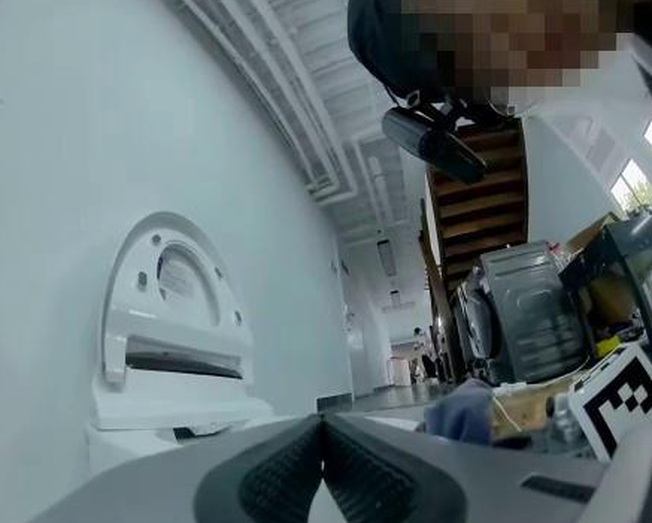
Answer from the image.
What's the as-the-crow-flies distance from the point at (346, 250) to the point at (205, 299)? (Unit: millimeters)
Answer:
3026 mm
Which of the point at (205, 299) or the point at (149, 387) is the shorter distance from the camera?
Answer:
The point at (149, 387)
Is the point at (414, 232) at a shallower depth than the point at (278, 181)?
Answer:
Nope
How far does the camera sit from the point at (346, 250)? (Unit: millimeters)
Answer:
3550 mm
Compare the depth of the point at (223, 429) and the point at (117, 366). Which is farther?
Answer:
The point at (223, 429)
